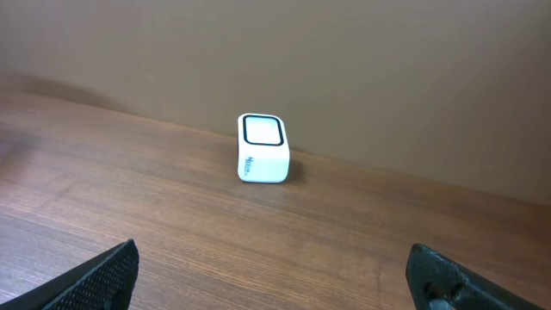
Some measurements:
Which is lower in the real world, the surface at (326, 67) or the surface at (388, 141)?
surface at (388, 141)
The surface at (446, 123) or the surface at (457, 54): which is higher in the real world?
surface at (457, 54)
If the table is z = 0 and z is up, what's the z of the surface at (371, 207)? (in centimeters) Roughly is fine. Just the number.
0
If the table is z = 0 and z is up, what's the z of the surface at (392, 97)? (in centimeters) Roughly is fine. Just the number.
15
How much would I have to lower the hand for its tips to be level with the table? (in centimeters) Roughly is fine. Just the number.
19
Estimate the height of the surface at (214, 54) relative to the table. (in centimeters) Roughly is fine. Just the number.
18
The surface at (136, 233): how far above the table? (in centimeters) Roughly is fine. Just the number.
0
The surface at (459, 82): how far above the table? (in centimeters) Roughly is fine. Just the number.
20
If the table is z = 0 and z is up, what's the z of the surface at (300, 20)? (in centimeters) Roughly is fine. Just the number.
27
